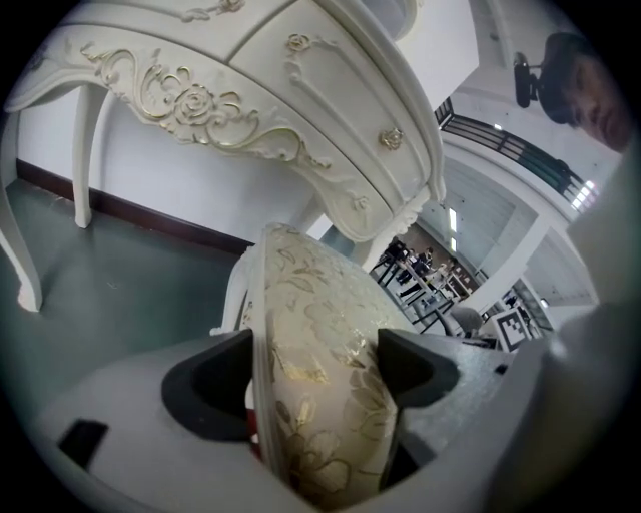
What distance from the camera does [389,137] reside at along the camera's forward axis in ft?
0.523

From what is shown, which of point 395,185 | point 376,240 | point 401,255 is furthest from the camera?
point 401,255

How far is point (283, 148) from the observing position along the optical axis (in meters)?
0.149

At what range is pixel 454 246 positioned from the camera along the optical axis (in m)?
3.859

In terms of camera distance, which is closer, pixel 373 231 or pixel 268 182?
pixel 373 231

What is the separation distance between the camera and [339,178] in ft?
0.642

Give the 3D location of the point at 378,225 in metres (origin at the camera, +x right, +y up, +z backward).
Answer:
(0.122, 0.063, -0.300)

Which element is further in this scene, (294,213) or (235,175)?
(294,213)

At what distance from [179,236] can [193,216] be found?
5.25 inches

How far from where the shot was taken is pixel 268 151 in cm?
14.6

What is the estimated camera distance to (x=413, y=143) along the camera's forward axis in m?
0.182

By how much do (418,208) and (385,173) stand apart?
8.12 inches

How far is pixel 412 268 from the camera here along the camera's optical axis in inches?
98.48

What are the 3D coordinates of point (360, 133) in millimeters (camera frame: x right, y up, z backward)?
(53, 159, -161)

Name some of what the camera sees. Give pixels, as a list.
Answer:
- cream gold-patterned stool cushion (322, 401)

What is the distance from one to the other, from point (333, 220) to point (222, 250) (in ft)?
2.239

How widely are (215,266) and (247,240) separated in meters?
0.198

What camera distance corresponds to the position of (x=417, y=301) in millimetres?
2328
